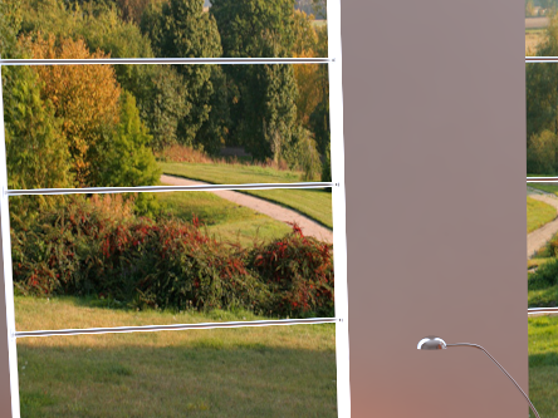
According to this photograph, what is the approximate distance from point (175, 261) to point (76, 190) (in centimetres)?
205

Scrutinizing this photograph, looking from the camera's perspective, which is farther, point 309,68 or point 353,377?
point 309,68

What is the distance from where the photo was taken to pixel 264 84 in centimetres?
507

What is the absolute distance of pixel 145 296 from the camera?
5000mm

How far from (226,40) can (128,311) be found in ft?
4.21

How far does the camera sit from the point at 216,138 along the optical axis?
505 cm

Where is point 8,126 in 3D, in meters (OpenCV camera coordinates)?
(-1.15, -0.35, 4.87)

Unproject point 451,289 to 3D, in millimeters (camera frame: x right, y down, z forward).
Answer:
(475, 220, 3039)

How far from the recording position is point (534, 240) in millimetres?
5056

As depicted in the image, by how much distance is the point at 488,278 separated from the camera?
305 cm

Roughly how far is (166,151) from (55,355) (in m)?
1.03

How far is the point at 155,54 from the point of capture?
5008 mm

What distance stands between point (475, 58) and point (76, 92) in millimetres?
2364

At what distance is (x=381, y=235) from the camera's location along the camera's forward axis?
3013 mm

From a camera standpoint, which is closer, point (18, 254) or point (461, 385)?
point (461, 385)

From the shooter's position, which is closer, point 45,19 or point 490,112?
point 490,112

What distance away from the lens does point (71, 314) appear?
16.2ft

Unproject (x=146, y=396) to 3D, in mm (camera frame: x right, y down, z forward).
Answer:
(-598, 843, 4999)

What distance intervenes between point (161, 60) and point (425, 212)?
81cm

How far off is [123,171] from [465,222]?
229cm

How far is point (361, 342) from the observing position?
301 cm
